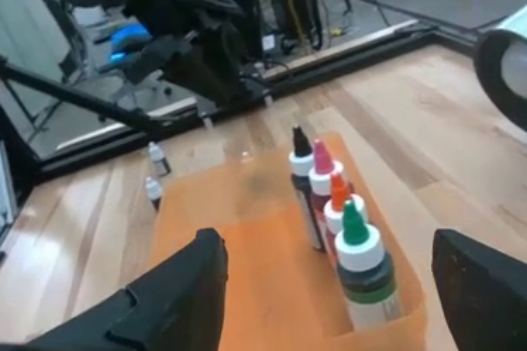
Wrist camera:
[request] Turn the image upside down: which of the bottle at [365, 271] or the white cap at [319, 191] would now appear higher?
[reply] the bottle
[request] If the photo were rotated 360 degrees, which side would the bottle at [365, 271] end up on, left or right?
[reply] right
